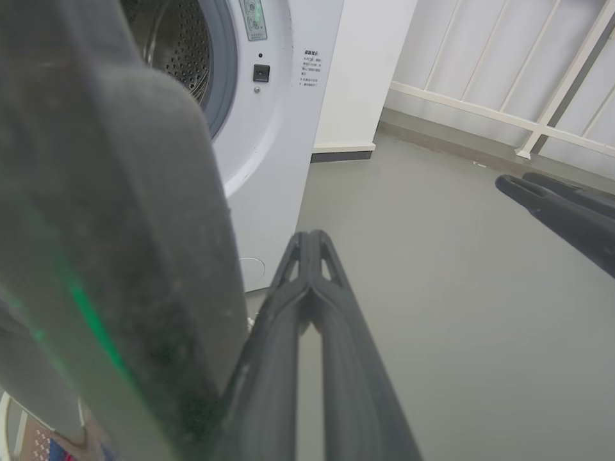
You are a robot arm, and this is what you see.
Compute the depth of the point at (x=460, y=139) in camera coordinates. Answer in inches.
68.9
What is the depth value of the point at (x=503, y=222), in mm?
1199
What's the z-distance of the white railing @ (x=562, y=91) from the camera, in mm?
1490
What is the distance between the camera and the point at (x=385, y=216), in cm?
109.3
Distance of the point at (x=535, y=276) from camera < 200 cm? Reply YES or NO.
YES
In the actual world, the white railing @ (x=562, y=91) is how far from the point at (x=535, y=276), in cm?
113.6
